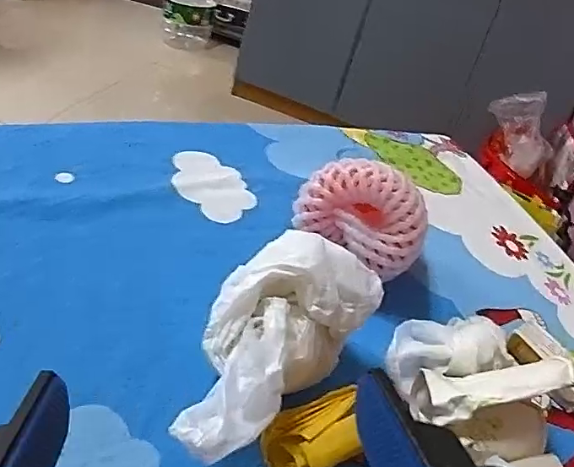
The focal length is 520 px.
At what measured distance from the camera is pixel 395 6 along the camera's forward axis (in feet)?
5.264

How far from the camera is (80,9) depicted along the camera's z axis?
2455 mm

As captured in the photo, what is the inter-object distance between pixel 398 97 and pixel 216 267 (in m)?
1.607

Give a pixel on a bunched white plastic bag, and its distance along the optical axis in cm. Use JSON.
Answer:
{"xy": [284, 335], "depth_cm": 20.5}

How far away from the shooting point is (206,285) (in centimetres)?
30.0

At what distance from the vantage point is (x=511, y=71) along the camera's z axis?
1.601 meters

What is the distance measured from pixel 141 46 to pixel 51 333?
2.207m

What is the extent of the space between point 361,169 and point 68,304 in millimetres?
182

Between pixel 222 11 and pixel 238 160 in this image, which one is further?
pixel 222 11

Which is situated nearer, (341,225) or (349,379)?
(349,379)

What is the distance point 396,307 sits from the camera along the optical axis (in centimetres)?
33.1

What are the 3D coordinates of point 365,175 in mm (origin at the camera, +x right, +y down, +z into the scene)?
(46, -34, 301)

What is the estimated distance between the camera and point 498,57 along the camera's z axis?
1.589m

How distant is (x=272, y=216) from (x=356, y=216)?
3.12 inches

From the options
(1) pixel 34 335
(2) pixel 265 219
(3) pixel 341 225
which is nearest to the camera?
(1) pixel 34 335

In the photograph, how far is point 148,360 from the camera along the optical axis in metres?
0.248

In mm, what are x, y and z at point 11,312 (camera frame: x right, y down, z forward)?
(-143, 41, 242)

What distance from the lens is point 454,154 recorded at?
1.817 feet

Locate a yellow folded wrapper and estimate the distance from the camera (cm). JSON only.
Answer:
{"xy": [308, 441], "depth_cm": 20.7}
